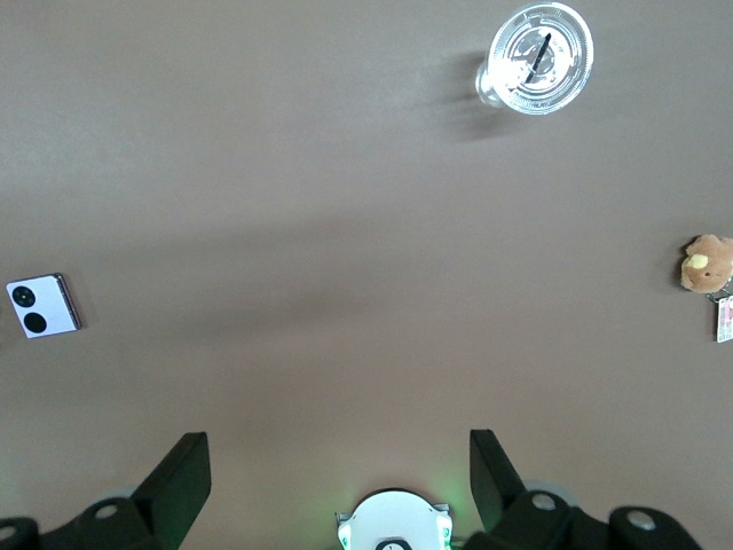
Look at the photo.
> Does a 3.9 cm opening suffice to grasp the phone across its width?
No.
